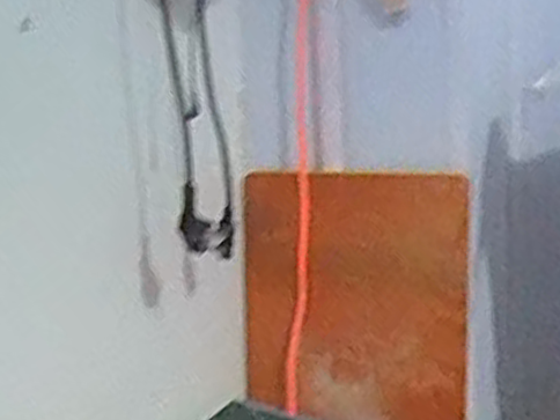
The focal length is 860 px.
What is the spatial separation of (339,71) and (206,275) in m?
0.326

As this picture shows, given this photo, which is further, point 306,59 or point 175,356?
point 306,59

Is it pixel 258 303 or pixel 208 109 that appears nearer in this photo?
pixel 208 109

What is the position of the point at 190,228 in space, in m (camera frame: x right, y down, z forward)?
(-0.091, 0.019, 0.866)

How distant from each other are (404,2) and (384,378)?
1.625ft

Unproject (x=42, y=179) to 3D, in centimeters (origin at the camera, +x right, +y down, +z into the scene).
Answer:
(-20.5, -2.6, 72.9)

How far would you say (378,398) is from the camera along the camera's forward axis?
3.782ft

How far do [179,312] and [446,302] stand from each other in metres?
0.373

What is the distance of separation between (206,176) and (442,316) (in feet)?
1.447

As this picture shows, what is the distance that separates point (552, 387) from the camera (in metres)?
1.461

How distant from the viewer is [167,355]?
1.030 meters

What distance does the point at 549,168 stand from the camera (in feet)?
4.827

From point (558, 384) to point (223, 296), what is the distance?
25.56 inches

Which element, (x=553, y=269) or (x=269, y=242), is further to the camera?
(x=553, y=269)

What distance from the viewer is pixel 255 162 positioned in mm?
1206

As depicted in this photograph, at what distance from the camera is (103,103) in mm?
837

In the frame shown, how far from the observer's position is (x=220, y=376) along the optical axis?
1.155 m

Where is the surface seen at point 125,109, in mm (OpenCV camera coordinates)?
(-161, -105, 885)

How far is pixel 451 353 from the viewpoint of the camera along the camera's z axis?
116.9 centimetres

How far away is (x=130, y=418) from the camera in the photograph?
0.975m

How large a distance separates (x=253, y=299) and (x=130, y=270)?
0.330m

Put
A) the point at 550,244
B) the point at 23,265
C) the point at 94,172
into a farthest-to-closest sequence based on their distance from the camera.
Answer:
the point at 550,244
the point at 94,172
the point at 23,265

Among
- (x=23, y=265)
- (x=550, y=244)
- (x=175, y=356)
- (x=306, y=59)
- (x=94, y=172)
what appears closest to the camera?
(x=23, y=265)
